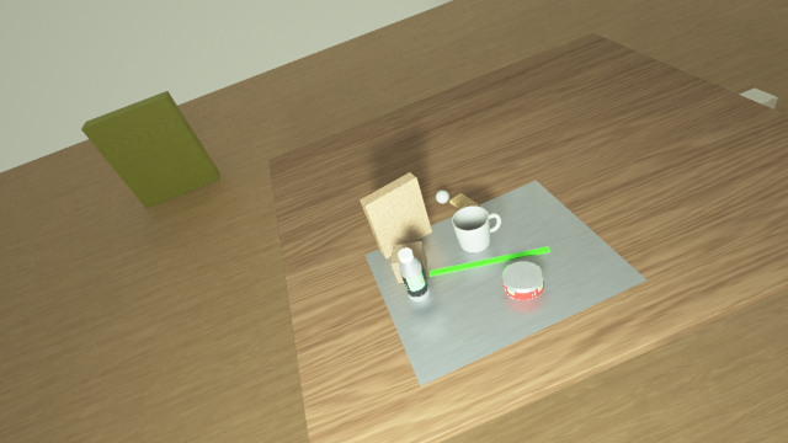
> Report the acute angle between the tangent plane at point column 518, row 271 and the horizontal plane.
0°
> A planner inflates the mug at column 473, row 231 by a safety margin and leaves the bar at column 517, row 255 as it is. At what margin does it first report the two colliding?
3.2 centimeters
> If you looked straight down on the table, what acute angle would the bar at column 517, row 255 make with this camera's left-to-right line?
2°
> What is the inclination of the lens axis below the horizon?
40°
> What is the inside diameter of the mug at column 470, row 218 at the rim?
8.0 centimeters
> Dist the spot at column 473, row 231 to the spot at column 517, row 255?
11.5 centimeters
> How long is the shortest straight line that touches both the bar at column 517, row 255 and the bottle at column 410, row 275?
2.8 centimeters
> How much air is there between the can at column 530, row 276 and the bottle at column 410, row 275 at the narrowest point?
16.3 centimeters
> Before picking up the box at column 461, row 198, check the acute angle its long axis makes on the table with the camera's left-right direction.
56°
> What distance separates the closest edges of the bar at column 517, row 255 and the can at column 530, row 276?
3.6 centimeters
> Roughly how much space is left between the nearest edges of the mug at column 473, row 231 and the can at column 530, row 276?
9.6 centimeters
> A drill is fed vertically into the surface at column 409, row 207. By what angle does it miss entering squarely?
90°
